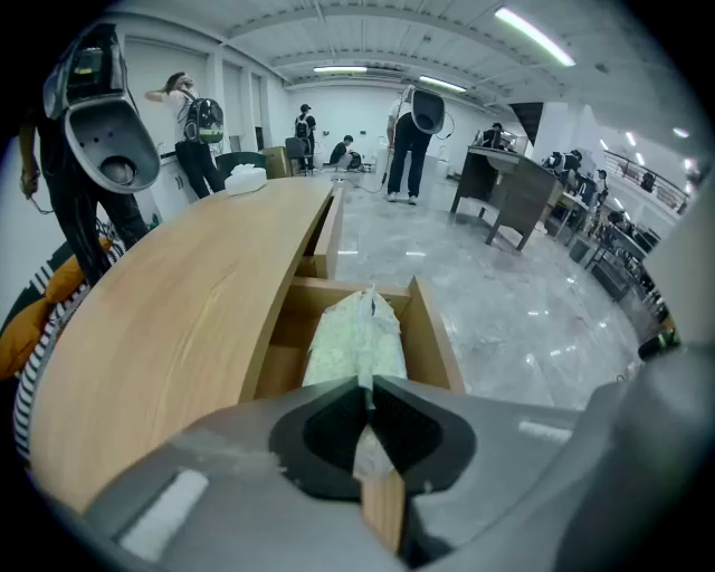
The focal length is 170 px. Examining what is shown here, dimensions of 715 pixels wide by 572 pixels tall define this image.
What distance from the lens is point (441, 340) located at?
14.5cm

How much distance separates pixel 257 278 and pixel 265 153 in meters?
3.914

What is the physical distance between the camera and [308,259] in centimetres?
20.2

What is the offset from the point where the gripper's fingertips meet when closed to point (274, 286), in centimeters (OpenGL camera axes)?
(-7.8, 5.7, -1.7)

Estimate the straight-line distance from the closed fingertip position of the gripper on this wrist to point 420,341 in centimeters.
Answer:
8.2

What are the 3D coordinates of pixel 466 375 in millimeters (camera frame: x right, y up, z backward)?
(358, -292, -493)

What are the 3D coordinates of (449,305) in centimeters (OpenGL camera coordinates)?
(39.8, -6.6, -72.0)

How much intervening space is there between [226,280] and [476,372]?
0.710 meters

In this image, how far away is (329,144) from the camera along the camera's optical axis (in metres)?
3.720

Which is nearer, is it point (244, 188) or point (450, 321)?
point (244, 188)

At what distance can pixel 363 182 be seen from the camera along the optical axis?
2505mm

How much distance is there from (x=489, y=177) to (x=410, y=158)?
872 millimetres

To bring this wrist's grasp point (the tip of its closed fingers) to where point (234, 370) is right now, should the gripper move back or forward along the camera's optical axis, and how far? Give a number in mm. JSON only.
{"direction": "back", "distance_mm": 31}

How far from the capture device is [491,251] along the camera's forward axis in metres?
1.130

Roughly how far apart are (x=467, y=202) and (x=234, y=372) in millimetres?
3050

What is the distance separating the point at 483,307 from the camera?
0.718 meters

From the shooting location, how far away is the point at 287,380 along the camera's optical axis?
0.160 m

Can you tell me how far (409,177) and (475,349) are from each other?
179.8cm

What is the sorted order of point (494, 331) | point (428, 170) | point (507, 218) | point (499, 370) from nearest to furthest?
point (499, 370) < point (494, 331) < point (507, 218) < point (428, 170)

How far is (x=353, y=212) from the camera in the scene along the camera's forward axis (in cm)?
145.6

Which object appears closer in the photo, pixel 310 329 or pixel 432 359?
pixel 432 359

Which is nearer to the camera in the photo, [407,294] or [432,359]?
[432,359]

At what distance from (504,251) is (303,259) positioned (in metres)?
1.613

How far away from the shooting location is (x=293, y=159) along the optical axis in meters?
2.695

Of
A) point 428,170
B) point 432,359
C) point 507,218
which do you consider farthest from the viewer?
point 428,170

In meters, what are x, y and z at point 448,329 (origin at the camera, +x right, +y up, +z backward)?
(0.347, -0.153, -0.629)

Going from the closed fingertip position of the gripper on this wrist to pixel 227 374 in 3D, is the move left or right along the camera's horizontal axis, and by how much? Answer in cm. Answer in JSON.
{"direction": "left", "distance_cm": 8.5}
